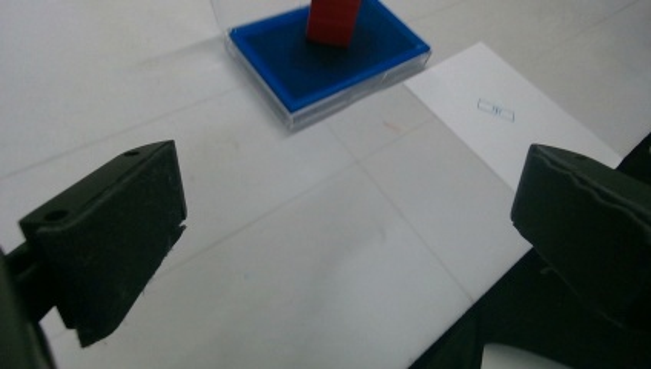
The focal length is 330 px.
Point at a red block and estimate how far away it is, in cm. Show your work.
Position in the image: (338, 23)
Endpoints: (308, 16), (354, 24)
Size in pixels = √((354 − 308)² + (24 − 16)²) = 47 px
Actual size ≈ 3.2 cm
Distance = focal length × actual size / size in pixels = 330 × 3.2 / 47 = 22.5 cm
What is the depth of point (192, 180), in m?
0.194
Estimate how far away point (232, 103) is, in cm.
22.5
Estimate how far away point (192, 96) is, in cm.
22.3
